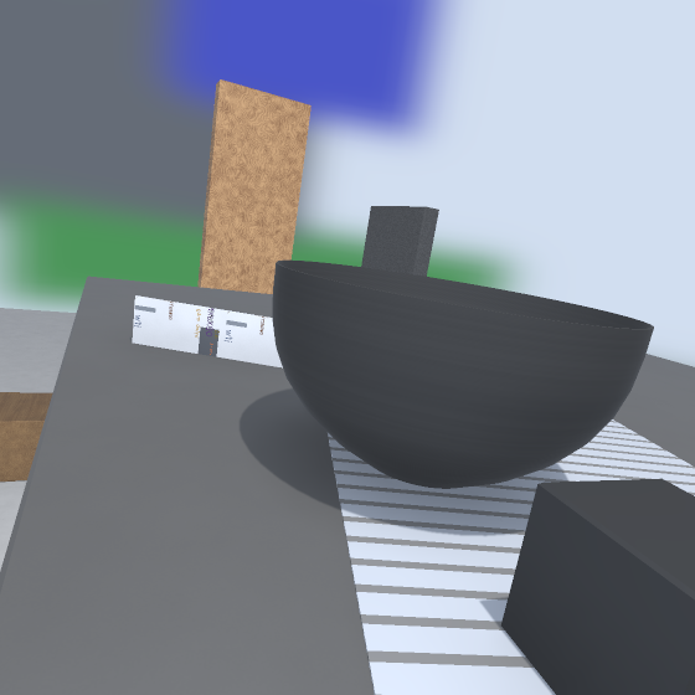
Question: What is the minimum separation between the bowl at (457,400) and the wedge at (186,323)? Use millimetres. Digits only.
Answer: 86

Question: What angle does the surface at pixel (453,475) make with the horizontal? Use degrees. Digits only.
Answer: 42

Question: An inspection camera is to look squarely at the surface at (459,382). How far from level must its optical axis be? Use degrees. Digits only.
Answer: 8

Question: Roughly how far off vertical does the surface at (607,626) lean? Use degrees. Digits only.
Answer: 0

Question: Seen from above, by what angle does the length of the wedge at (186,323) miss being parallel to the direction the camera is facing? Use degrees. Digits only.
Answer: 89

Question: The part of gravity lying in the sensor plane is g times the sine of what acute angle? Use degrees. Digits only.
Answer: 78

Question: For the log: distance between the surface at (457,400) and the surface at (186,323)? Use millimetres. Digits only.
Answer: 285

